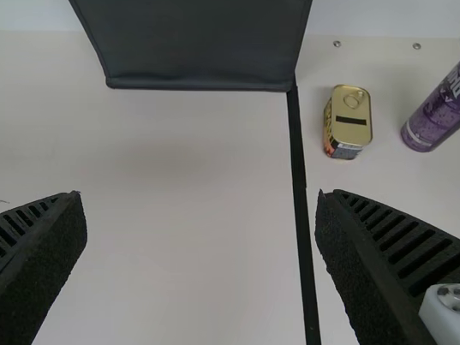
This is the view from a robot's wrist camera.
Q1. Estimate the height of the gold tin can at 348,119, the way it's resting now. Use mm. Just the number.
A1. 49

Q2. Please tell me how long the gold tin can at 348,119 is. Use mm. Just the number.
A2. 107

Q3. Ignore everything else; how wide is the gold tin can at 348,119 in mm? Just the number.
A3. 62

